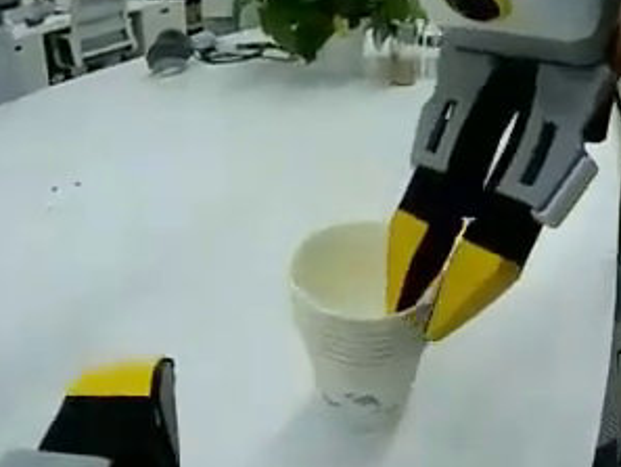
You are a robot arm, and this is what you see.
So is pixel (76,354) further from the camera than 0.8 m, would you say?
no
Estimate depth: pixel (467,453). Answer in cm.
approximately 23.4 cm
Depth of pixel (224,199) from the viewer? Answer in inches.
approximately 19.5 in
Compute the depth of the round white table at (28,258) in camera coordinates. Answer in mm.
approximately 403 mm
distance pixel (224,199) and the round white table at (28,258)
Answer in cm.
approximately 23.8 cm
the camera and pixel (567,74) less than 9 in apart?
yes
